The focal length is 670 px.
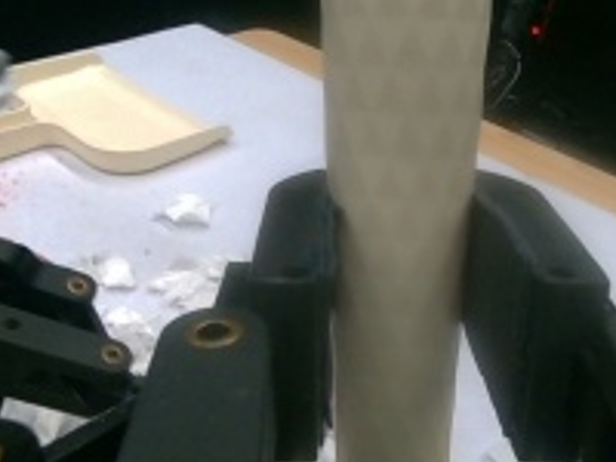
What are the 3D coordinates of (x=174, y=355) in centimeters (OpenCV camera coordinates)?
(-1.4, 1.3, 7.0)

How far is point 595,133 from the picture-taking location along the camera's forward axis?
185.4 centimetres

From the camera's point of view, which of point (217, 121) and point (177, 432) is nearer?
point (177, 432)

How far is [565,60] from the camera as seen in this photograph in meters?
1.898

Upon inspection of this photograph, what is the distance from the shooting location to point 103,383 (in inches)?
6.41

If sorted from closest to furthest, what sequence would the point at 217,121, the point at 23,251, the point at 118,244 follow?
1. the point at 23,251
2. the point at 118,244
3. the point at 217,121

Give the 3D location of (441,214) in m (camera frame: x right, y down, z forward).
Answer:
(0.018, -0.002, 0.090)

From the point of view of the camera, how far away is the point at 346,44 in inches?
3.29

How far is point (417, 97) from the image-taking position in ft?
0.273

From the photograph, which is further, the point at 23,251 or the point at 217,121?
the point at 217,121

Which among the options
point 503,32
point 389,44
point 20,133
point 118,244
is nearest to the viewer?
point 389,44

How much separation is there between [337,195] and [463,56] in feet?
0.084

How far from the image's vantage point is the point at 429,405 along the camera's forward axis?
10.3cm

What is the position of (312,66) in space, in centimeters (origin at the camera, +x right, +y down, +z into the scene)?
(0.5, -16.4, 66.2)

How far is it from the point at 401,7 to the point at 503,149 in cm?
51.2

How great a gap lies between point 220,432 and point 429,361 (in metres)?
0.046

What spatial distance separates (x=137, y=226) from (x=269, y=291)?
346 millimetres

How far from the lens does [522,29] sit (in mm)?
1970

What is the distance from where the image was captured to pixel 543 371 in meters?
0.077

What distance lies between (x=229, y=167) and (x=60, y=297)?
12.20 inches

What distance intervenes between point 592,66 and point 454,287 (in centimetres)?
195.2

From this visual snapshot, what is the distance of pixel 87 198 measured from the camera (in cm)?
42.8

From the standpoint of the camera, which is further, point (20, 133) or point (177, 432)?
point (20, 133)
